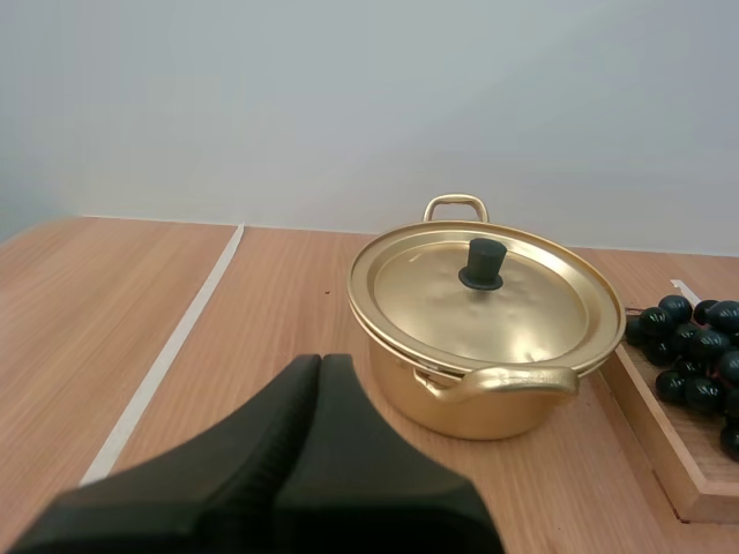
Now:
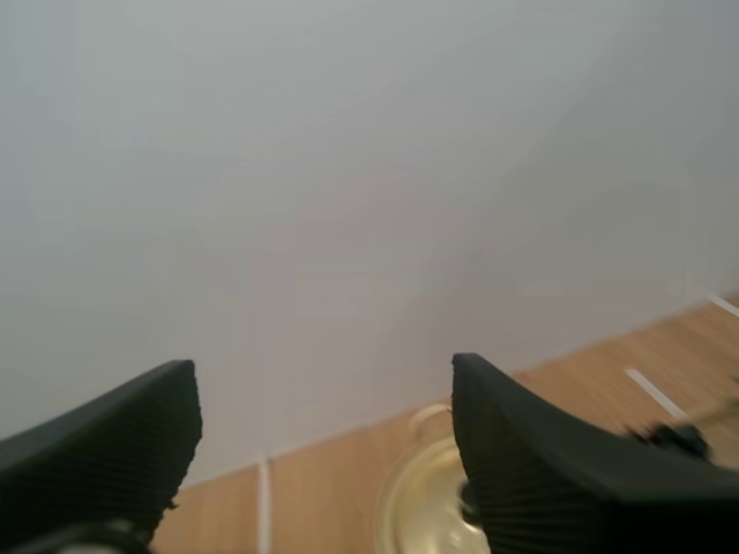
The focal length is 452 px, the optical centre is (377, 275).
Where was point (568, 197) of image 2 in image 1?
[708, 43]
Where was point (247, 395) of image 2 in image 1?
[260, 134]
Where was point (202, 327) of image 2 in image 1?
[245, 17]
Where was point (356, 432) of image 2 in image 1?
[354, 238]
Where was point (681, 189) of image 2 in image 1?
out of view
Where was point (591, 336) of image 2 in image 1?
[645, 244]
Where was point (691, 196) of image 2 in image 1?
out of view
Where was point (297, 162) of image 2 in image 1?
out of view
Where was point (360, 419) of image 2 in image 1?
[365, 227]
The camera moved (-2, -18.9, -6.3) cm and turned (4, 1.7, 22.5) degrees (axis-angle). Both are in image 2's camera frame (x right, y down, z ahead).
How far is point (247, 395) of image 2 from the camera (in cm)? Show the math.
Same point in image 1: (260, 134)
Lens distortion: small
Corrected for the turn = (260, 134) rotated by (-4, -1.7, -22.5) degrees = (209, 223)
Shift in y = 223 − 395 = -172 px
Pixels from centre = 223 − 275 = -52 px
Depth = (focal length × move down − pixels from centre × move ahead) / shift = (452 × (-18.9) − (-52) × (-6.3)) / (-172) = (-8542.8 − 327.6) / (-172) = -8870.4 / (-172) = 51.6 cm
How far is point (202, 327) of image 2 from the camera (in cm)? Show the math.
Same point in image 1: (245, 17)
Lens distortion: small
Corrected for the turn = (245, 17) rotated by (-4, -1.7, -22.5) degrees = (154, 124)
Shift in y = 124 − 327 = -203 px
Pixels from centre = 124 − 275 = -151 px
Depth = (focal length × move down − pixels from centre × move ahead) / shift = (452 × (-18.9) − (-151) × (-6.3)) / (-203) = (-8542.8 − 951.3) / (-203) = -9494.1 / (-203) = 46.8 cm
